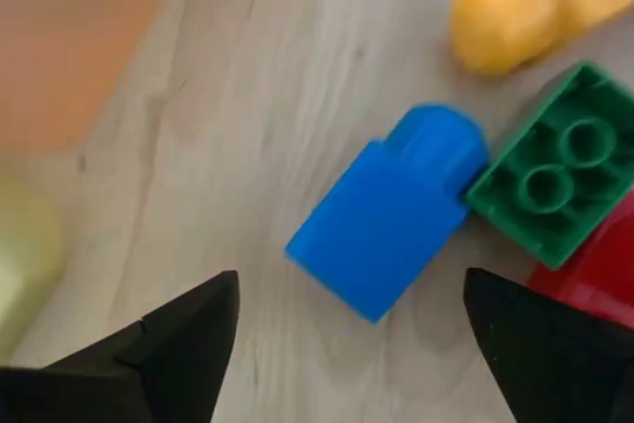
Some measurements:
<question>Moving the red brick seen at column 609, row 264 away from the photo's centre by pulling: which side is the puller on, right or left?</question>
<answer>right</answer>
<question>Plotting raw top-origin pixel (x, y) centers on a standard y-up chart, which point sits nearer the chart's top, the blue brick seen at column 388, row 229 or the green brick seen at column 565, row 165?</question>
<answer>the blue brick</answer>
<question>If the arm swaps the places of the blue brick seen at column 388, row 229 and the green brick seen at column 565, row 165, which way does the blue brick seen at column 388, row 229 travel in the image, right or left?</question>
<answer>right</answer>
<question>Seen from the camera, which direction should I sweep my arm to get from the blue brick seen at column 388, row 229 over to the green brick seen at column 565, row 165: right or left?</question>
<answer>right</answer>
